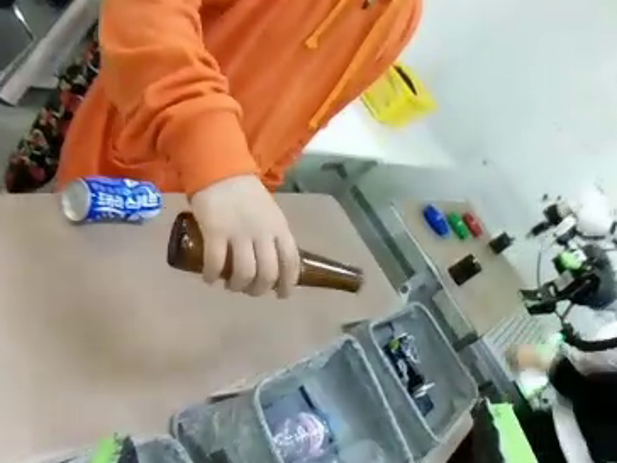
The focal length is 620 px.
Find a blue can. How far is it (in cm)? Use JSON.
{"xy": [95, 199], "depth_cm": 70.1}
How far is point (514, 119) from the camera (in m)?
3.378
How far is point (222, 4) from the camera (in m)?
0.736
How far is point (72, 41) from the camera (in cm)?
206.6
